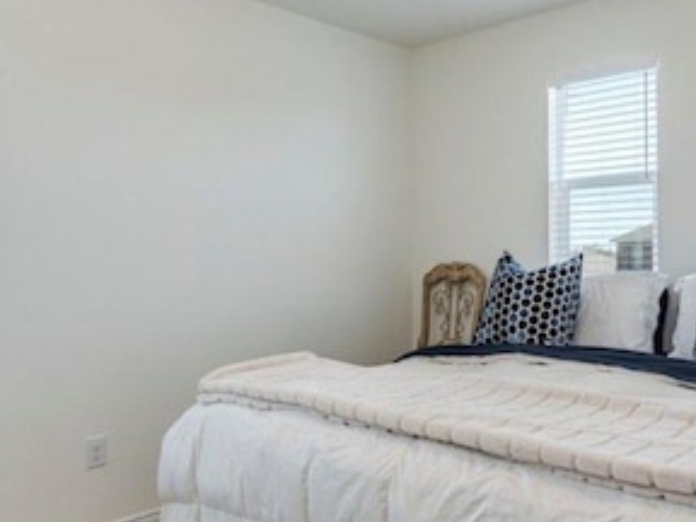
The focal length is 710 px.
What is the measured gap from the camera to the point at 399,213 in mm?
4350

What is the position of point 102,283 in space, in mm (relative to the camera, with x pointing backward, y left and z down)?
(-3045, 1017, 96)

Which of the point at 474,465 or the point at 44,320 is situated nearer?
the point at 474,465

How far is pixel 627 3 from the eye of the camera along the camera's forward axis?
3.38 m

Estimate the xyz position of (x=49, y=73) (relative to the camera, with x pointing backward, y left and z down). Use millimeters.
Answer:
(-2893, 1173, -743)

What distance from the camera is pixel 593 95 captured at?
3.56m

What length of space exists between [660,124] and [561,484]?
2406mm

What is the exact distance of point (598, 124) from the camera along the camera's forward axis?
11.6ft

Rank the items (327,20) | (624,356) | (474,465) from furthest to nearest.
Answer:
(327,20) → (624,356) → (474,465)

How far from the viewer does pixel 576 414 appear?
1.74 metres

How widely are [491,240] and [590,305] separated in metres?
0.98

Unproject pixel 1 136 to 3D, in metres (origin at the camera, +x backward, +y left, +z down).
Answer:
(-2.77, 1.30, -0.47)

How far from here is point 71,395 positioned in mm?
2962

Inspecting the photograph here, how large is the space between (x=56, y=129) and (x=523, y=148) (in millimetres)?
2310

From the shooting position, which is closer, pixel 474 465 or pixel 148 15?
pixel 474 465

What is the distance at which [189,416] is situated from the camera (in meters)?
2.33

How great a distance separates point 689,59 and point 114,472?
10.4ft

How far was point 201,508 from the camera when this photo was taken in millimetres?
2184

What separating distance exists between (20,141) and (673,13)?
9.49ft

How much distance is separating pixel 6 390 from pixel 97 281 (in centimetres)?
54

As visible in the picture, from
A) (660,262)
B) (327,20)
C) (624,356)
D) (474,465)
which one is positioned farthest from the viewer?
(327,20)

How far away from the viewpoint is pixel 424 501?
1579 millimetres

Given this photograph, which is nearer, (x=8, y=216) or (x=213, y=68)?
(x=8, y=216)
